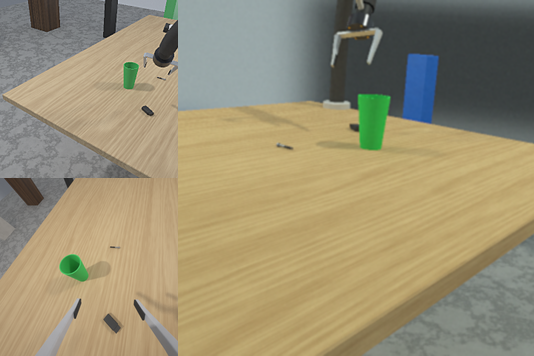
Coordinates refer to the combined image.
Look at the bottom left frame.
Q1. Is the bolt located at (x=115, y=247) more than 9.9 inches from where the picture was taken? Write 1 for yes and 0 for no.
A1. 1

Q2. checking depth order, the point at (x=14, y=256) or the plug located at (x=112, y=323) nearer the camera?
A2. The plug located at (x=112, y=323) is the nearer one.

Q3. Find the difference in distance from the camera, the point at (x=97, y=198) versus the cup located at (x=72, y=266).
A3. About 10.0 inches.

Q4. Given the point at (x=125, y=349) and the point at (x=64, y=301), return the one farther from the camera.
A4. The farther one is the point at (x=64, y=301).

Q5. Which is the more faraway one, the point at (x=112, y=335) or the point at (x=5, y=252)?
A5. The point at (x=5, y=252) is further.

